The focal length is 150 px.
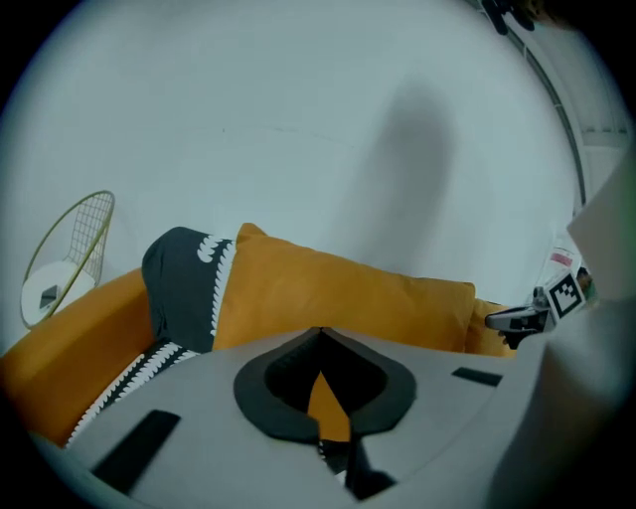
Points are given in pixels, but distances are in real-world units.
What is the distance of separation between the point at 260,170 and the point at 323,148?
0.153 m

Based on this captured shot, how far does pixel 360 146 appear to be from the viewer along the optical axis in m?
0.301

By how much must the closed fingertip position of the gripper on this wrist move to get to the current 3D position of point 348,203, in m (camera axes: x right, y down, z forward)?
(0.055, -0.169, 0.228)

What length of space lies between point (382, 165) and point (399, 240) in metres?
0.192

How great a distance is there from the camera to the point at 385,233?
14.14 inches

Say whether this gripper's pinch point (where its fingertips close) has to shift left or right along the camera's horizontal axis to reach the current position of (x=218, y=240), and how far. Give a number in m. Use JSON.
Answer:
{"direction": "left", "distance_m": 0.260}

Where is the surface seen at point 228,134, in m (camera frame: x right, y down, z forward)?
(-0.230, -0.292, 0.277)

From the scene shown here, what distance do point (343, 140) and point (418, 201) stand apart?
0.790ft

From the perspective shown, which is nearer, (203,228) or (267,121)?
(267,121)

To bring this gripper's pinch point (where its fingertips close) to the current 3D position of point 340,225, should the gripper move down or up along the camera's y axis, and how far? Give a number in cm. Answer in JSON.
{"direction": "up", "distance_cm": 11.9}

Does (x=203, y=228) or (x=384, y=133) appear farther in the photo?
(x=203, y=228)

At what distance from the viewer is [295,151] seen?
30.2cm

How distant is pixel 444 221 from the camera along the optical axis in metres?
0.352

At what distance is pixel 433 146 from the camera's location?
296mm

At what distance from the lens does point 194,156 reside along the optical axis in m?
0.283

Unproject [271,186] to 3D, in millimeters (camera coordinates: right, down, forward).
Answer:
(-115, -154, 322)

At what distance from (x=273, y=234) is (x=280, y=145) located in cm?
21.1

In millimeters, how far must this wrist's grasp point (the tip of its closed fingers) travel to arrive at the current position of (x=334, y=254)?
266

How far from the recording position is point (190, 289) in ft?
0.931

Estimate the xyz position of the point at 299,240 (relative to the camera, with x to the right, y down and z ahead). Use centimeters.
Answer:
(-5.2, -3.1, 35.9)

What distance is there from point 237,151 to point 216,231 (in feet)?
0.677

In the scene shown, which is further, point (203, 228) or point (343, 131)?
point (203, 228)

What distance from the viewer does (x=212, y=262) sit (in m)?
0.298

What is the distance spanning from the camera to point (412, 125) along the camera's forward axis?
0.925ft

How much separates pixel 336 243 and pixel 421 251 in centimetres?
24.5
